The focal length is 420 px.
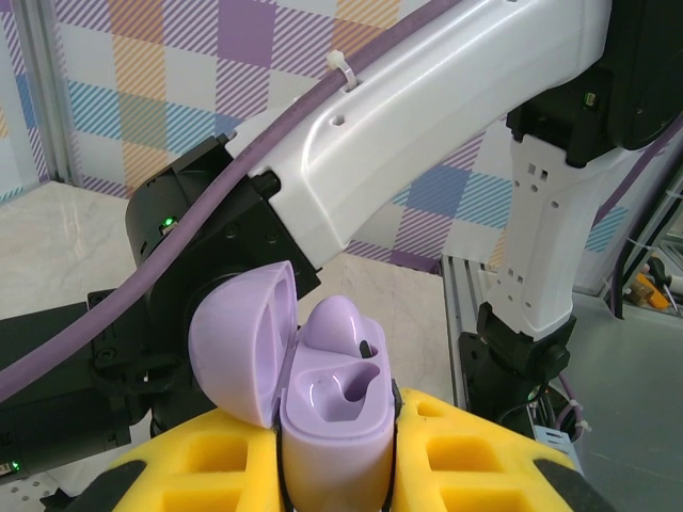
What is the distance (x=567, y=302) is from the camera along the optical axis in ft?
1.249

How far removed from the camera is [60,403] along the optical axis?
17.3 centimetres

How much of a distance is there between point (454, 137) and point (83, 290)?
0.512 metres

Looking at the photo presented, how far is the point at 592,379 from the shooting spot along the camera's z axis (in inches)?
21.92

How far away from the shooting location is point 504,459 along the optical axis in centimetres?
6.2

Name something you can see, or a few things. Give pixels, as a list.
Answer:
- small lilac-purple plastic charging case [333, 421]

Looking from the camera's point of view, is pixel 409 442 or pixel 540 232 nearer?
pixel 409 442

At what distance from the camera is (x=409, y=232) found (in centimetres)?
76.1

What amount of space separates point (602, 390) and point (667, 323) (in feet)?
0.879

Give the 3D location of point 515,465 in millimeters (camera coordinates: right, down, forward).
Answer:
(26, 31, 61)

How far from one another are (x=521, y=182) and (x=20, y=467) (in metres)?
0.335

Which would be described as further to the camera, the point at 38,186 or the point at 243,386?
the point at 38,186

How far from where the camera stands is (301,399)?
73 millimetres

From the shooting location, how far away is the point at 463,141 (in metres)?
0.198

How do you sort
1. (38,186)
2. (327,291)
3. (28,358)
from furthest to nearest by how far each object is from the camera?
(38,186)
(327,291)
(28,358)

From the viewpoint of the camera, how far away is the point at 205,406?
0.667 ft

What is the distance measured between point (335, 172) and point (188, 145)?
0.656m

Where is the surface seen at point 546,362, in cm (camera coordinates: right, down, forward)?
(20.7, 10.3, 40.8)
